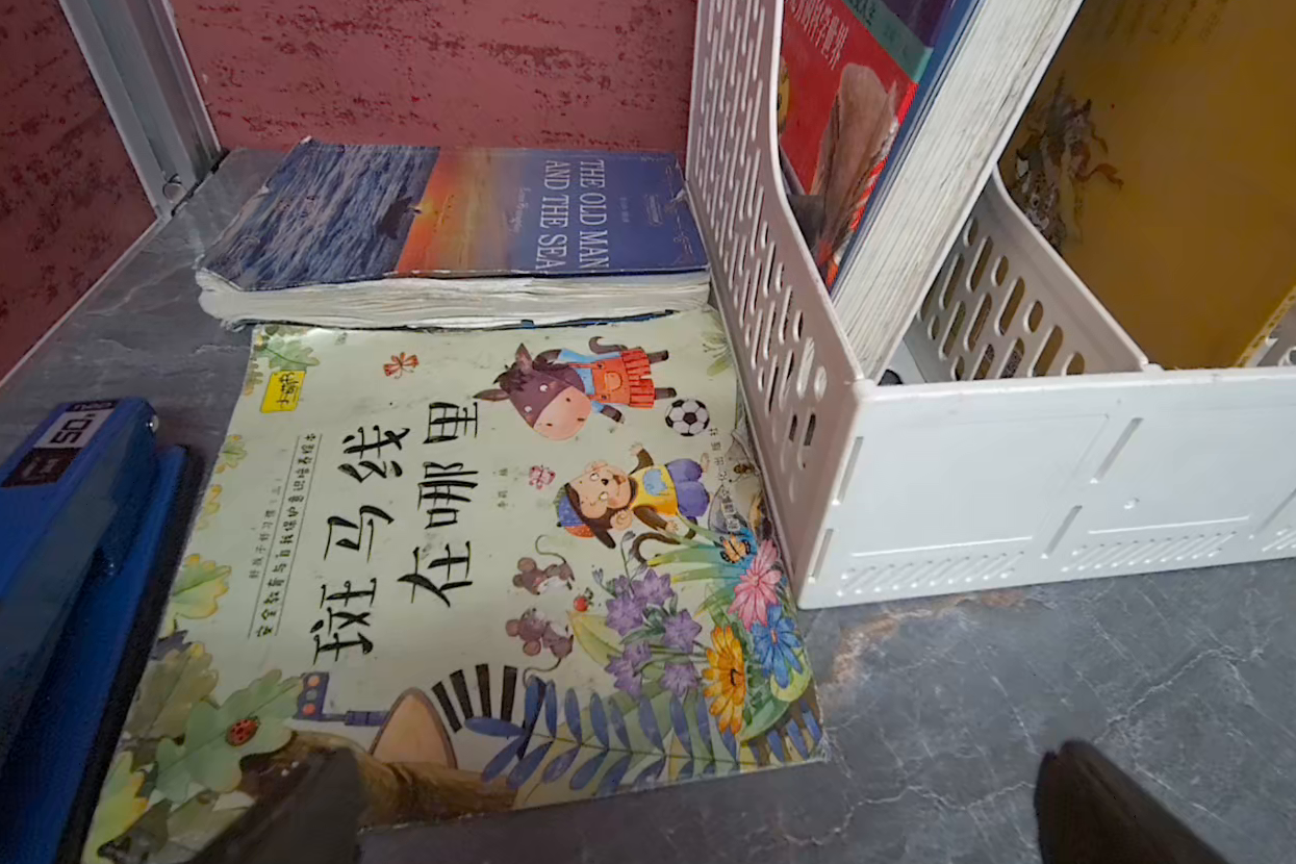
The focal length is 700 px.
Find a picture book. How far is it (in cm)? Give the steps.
Position in the image: (481, 591)
Edges: (169, 600), (765, 511)
Size in pixels = √((765 − 169)² + (600 − 511)²) = 603 px
True size ≈ 18.4 cm
Distance from the camera = focal length × true size / size in pixels = 700 × 18.4 / 603 = 21.4 cm
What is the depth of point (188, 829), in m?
0.169
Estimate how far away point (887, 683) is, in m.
0.213
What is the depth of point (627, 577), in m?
0.225
